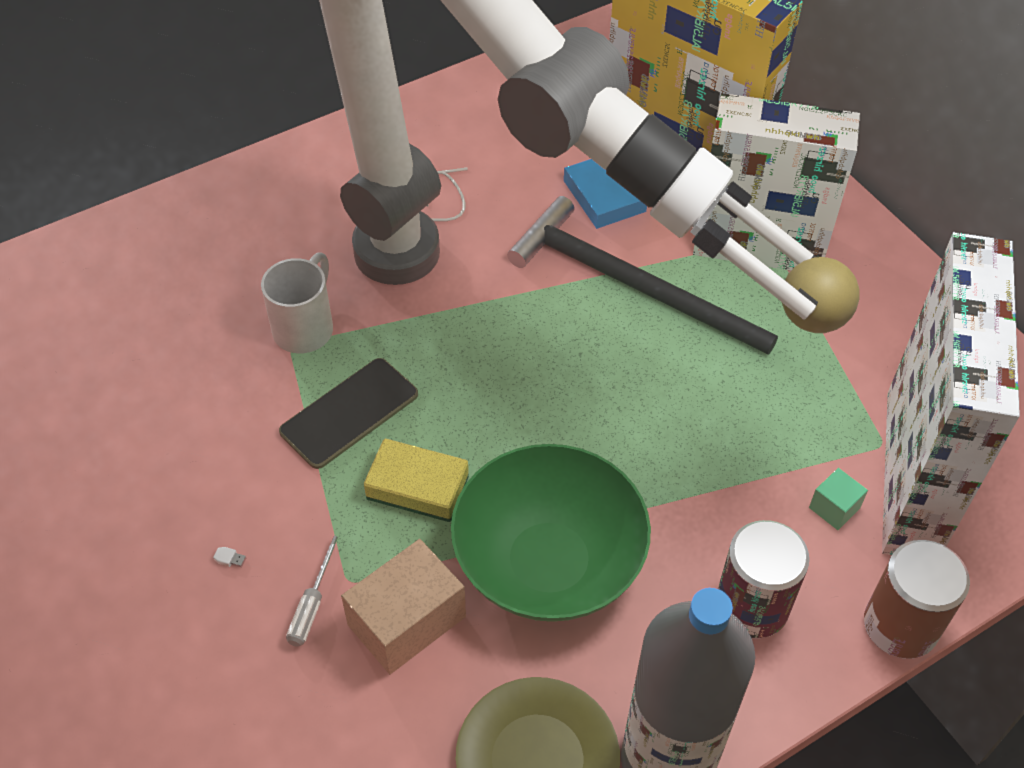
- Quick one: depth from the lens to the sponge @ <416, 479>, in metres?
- About 1.33 metres
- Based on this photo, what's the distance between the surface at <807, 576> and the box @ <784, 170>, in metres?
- About 0.45 metres
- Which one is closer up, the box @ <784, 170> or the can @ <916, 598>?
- The can
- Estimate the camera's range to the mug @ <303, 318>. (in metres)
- About 1.42 metres
